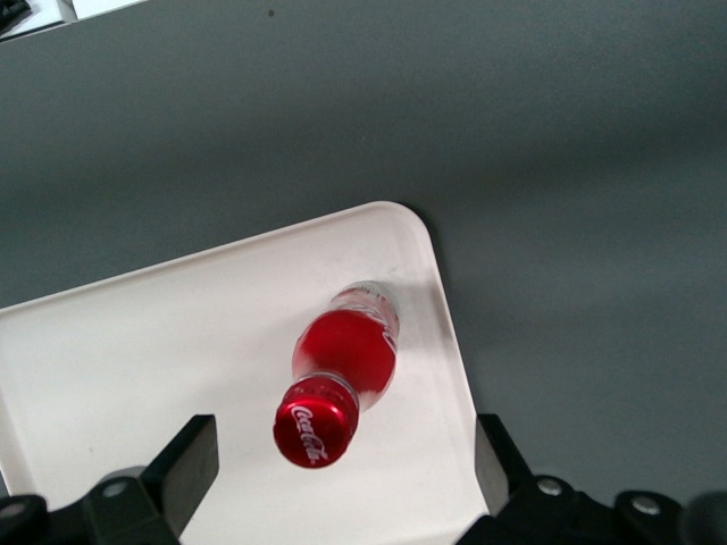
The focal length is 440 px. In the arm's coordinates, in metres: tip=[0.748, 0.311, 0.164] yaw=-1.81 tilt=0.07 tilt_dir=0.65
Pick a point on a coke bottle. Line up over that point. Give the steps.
Coke bottle: at (342, 369)
Spot straight below the gripper: (341, 423)
Offset right in the image ≈ -0.003 m
Offset up in the image ≈ 0.011 m
Image right, in the arm's axes = (cos(yaw), sin(yaw)) = (cos(-1.81), sin(-1.81)) = (-0.237, -0.972)
Image up, in the arm's axes = (-sin(yaw), cos(yaw)) = (0.972, -0.237)
Move = offset right × image right + offset up × image up = -0.003 × (-0.237, -0.972) + 0.011 × (0.972, -0.237) = (0.011, 0.000) m
New position = tip + move = (0.748, 0.311) + (0.011, 0.000) = (0.759, 0.311) m
Length of the move = √(0.011² + 0.000²) = 0.011 m
Lined up already (within 0.02 m)? 0.011 < 0.02, so yes
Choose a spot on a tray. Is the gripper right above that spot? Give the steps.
Tray: at (138, 362)
Spot straight below the gripper: (341, 423)
Offset right in the image ≈ -0.180 m
Offset up in the image ≈ -0.026 m (as if seen from straight overhead; perspective puts the point's pixel above the landing spot)
Image right, in the arm's axes = (cos(yaw), sin(yaw)) = (cos(-1.81), sin(-1.81)) = (-0.237, -0.972)
Image up, in the arm's axes = (-sin(yaw), cos(yaw)) = (0.972, -0.237)
Move = offset right × image right + offset up × image up = -0.180 × (-0.237, -0.972) + (-0.026) × (0.972, -0.237) = (0.017, 0.181) m
New position = tip + move = (0.748, 0.311) + (0.017, 0.181) = (0.765, 0.492) m
Length of the move = √(0.017² + 0.181²) = 0.182 m
Lined up (within 0.02 m)? 0.182 ≥ 0.02, so no
